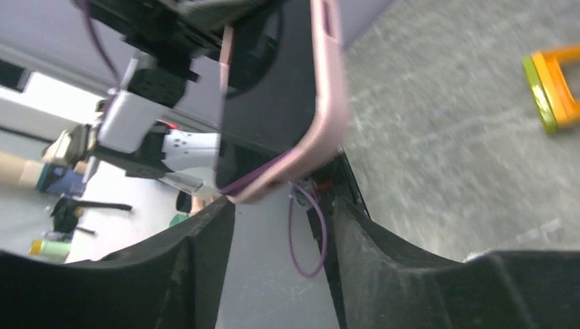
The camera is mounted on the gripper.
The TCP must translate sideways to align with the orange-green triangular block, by 294 millimetres to the right.
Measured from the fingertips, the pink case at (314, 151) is 65 millimetres away.
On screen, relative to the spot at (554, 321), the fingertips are higher.
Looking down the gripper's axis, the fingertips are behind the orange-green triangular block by 193 millimetres.
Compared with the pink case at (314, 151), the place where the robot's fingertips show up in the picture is lower.
